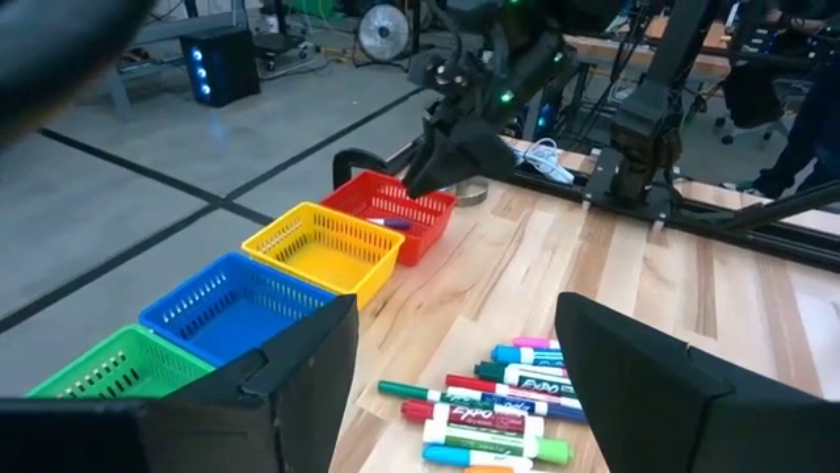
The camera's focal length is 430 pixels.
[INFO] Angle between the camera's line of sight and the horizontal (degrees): 37 deg
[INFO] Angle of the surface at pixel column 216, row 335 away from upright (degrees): 85 deg
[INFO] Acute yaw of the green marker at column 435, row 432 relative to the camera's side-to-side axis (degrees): 8 deg
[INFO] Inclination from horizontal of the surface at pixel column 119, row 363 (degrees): 79 deg
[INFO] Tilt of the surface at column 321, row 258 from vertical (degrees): 89 deg
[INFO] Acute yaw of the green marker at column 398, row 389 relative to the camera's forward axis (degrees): 79 deg
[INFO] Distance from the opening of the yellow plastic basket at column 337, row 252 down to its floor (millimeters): 53mm
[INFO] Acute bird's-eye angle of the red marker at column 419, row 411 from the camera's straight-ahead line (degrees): 83 deg
